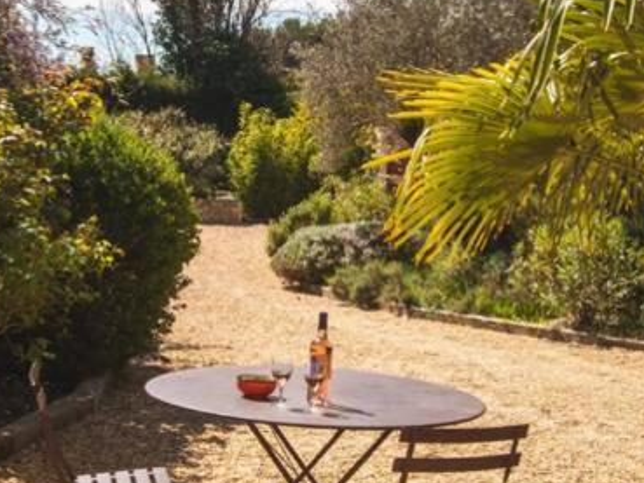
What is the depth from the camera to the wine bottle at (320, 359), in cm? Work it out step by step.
Opposite edges: (326, 310), (314, 407)
True size across the view ~ 37.6 cm
Size in the image = sqrt((326 - 314)**2 + (407 - 310)**2) = 98 px
Focal length ~ 1310 px
Depth = focal length * true size / size in the image = 1310 * 37.6 / 98 = 502.6 cm
